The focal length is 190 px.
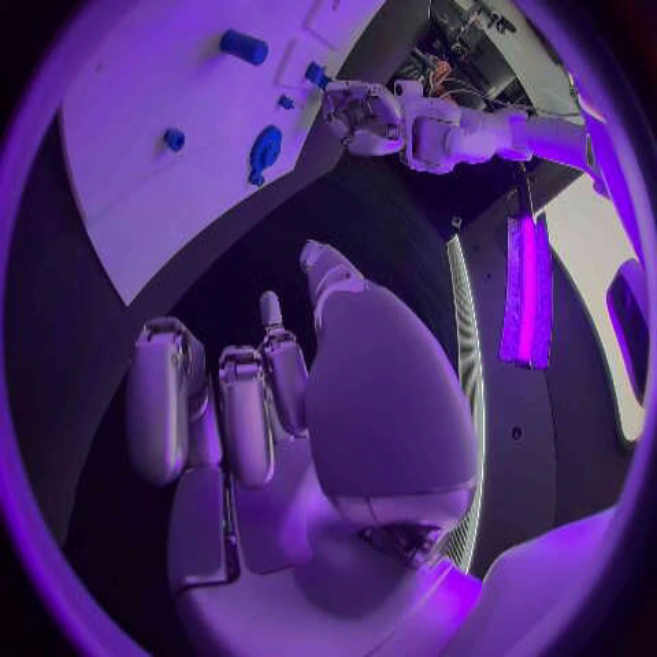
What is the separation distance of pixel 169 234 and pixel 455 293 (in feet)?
7.883

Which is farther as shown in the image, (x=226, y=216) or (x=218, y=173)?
(x=226, y=216)

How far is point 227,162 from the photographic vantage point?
179 millimetres

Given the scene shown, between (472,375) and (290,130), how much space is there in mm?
1761

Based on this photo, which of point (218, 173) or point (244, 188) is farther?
point (244, 188)

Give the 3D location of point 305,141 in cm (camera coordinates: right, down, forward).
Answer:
(-3.9, -33.2, 33.0)

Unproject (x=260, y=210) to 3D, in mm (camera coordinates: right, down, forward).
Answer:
(-148, -223, 388)

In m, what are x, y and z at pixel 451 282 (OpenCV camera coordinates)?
(1.562, -0.443, 1.918)

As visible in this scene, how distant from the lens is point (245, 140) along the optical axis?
17.8cm

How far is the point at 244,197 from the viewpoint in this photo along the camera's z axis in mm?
276

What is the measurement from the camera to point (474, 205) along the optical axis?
1.942 metres

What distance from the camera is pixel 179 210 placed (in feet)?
0.509

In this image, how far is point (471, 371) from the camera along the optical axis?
4.153 ft

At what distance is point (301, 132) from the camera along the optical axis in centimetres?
28.2

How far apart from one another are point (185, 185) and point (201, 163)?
0.026m

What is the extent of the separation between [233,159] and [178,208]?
0.089 m

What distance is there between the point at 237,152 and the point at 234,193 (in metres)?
0.067

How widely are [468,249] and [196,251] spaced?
2.811 m

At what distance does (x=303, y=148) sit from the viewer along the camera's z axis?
0.346 metres

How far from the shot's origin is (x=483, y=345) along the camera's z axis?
1.283 meters
